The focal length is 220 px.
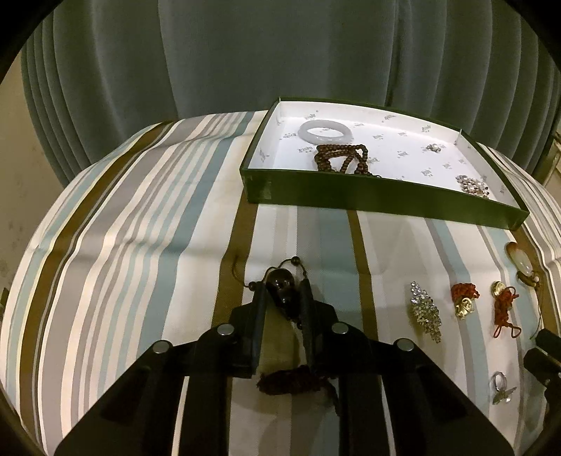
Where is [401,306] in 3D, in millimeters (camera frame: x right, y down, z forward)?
(74, 46, 116)

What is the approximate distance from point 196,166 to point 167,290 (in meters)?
0.15

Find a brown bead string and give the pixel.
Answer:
[342,161]

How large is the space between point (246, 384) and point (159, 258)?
10.9cm

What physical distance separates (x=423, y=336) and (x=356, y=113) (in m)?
0.31

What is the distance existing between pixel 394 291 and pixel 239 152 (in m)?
0.22

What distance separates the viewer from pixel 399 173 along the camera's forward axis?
8.05 inches

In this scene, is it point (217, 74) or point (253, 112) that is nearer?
point (253, 112)

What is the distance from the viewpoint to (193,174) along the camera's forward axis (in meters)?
0.21

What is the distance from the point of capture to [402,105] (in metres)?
0.52

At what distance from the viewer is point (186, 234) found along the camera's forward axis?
160 mm

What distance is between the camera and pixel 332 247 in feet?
0.49

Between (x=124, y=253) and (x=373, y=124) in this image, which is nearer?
(x=124, y=253)

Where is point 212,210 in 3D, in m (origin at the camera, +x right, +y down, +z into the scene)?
(-0.062, -0.018, 0.176)

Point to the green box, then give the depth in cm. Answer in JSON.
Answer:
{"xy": [379, 196], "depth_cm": 15.5}

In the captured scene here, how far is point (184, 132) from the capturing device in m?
0.32

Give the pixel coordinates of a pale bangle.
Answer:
(324, 132)

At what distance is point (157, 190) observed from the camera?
0.660 feet

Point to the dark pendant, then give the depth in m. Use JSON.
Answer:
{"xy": [281, 293], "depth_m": 0.114}

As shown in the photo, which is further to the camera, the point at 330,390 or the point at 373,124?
the point at 373,124

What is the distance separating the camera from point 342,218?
16.6 cm
